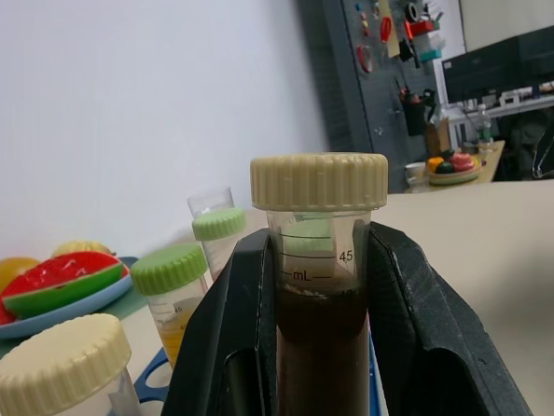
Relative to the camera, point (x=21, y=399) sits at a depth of 0.103 metres.
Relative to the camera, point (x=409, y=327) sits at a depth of 0.061 metres.
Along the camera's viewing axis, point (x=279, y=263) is 0.089 metres out.
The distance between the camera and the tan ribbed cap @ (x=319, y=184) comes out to 0.079 metres.
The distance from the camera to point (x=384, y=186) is 0.084 metres.
